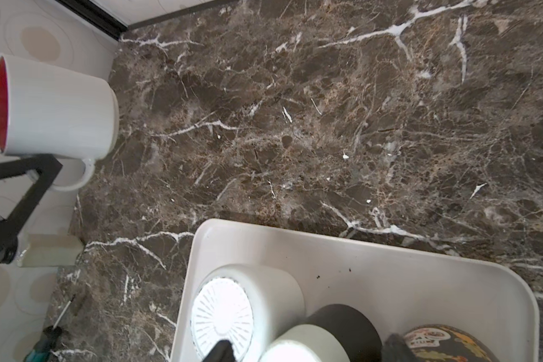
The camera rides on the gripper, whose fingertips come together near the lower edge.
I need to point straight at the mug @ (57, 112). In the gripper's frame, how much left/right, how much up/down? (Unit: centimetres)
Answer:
The gripper should go 22.3 centimetres left and 3.5 centimetres up.
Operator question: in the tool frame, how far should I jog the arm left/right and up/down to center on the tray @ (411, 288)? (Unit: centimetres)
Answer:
Go 10.0 centimetres right and 10.8 centimetres down.
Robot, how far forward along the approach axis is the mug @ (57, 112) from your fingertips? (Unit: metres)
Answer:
0.195 metres along the approach axis.
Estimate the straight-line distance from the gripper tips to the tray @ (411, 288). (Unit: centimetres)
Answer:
roughly 20.2 centimetres
